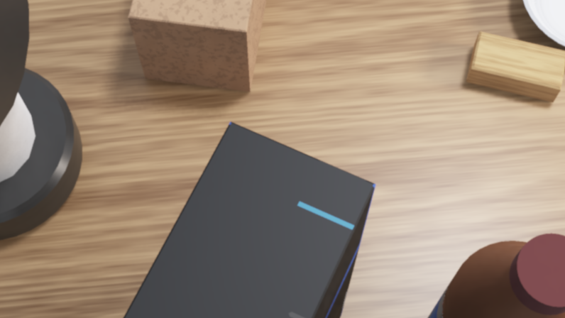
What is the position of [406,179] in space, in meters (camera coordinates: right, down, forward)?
(0.079, 0.013, 0.587)

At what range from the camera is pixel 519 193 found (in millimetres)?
584

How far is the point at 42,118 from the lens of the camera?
1.851 feet

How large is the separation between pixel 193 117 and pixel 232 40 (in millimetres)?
74

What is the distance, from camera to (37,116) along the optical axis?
565 millimetres

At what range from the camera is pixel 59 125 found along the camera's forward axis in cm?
56.2

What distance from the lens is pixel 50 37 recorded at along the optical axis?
62.7 centimetres

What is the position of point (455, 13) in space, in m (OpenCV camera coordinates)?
(0.119, -0.100, 0.636)

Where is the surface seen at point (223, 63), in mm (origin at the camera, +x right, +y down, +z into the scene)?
(-37, -60, 580)

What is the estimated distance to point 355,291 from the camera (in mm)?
558

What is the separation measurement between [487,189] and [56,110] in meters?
0.274

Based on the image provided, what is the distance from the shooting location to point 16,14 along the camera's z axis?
46.1cm

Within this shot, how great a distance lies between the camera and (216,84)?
0.608m

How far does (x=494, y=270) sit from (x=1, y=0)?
26.0cm

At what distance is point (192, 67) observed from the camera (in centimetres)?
59.0

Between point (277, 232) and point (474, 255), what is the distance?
4.63 inches
